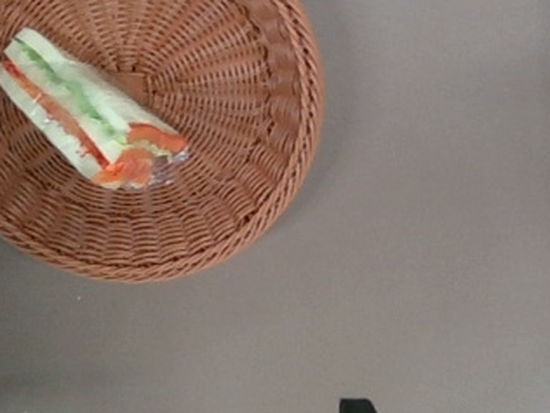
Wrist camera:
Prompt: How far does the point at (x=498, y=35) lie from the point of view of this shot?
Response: 21.0 inches.

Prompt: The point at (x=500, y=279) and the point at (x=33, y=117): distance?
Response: 16.5 inches.

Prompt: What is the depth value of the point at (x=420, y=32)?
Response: 20.8 inches.

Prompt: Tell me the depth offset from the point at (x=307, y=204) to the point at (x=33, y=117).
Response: -4.8 inches.

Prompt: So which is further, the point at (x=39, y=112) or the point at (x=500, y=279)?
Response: The point at (x=500, y=279).

